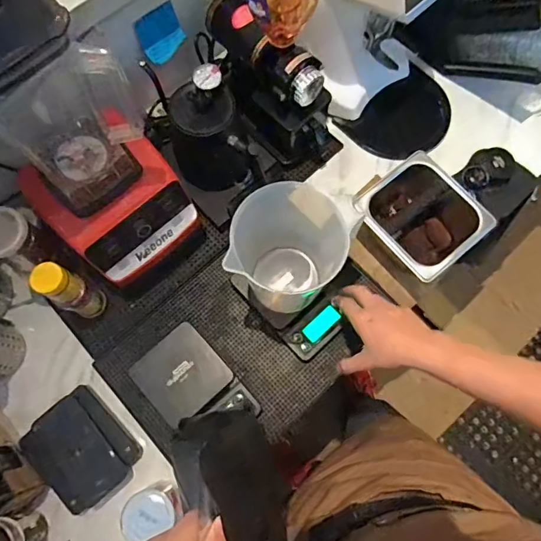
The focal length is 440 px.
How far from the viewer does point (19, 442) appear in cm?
66.5

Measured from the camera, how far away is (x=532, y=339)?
57.81 inches

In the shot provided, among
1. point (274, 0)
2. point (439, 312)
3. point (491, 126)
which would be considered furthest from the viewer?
point (439, 312)

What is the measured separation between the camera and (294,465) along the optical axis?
2.221 feet

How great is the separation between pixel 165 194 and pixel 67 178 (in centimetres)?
13.5

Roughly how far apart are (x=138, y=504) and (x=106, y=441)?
4.88 inches

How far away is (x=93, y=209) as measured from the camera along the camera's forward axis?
610 mm

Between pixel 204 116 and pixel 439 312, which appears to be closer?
pixel 204 116

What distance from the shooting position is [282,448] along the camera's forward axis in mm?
685

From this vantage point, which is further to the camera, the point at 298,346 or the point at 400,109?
the point at 400,109

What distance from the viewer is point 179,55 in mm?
728

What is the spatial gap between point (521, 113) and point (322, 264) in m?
0.553

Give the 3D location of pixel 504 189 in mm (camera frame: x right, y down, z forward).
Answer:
(436, -150, 810)

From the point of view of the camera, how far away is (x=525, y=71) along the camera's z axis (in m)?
0.736

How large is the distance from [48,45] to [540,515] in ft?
5.474

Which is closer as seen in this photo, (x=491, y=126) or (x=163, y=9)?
(x=163, y=9)

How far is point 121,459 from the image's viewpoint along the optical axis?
2.191 ft

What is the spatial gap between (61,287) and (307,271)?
1.230 feet

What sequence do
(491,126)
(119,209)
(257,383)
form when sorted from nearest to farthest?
(119,209) → (257,383) → (491,126)

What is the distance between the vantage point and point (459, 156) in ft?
2.856

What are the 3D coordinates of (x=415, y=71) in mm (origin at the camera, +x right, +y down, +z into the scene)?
(285, -392, 855)

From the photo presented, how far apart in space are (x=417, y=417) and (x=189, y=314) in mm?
1044

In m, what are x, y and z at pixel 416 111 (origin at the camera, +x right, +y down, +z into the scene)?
(0.291, -0.318, 0.870)
